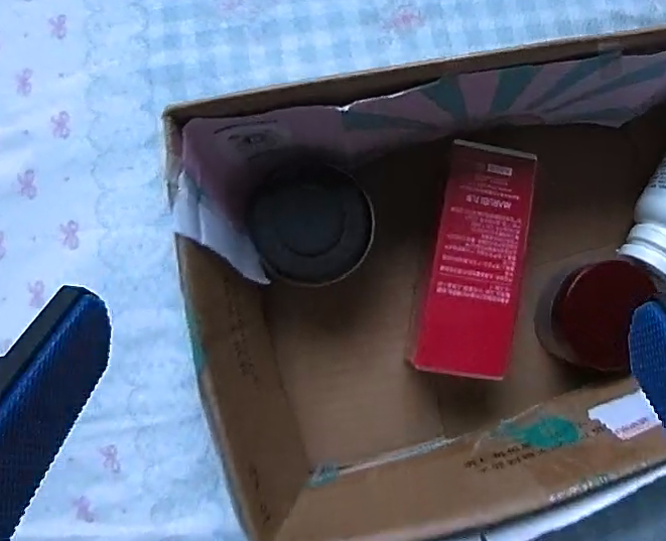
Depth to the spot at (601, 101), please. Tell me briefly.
Looks like 27.0 centimetres.
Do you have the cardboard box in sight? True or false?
true
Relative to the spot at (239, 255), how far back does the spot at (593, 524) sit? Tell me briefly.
By about 4.3 centimetres.
